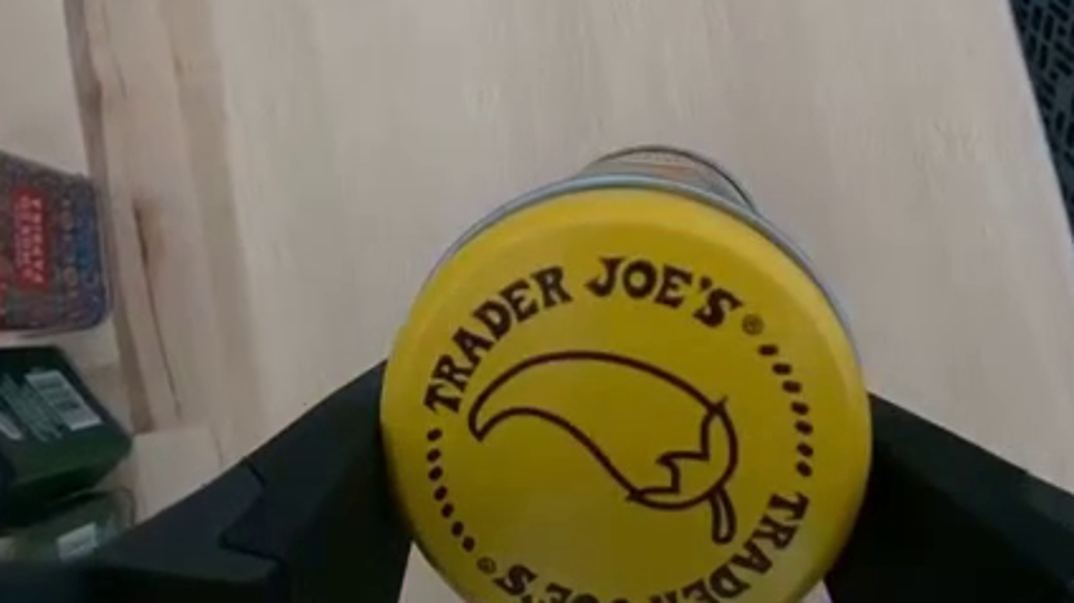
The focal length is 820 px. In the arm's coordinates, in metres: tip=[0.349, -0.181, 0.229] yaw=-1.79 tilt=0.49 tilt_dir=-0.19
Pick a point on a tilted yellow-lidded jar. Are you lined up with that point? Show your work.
Tilted yellow-lidded jar: pixel (624, 447)
Where the gripper would land: (612, 400)
Offset right in the image ≈ -0.002 m
Offset up in the image ≈ -0.002 m
Image right, in the arm's axes = (cos(yaw), sin(yaw)) = (cos(-1.79), sin(-1.79)) = (-0.217, -0.976)
Image up, in the arm's axes = (-sin(yaw), cos(yaw)) = (0.976, -0.217)
Move = offset right × image right + offset up × image up = -0.002 × (-0.217, -0.976) + (-0.002) × (0.976, -0.217) = (-0.002, 0.002) m
Goal = tip + move = (0.349, -0.181) + (-0.002, 0.002) = (0.347, -0.179) m
Distance to move = √((-0.002)² + 0.002²) = 0.003 m
Lined up (within 0.02 m)? 0.003 < 0.02, so yes
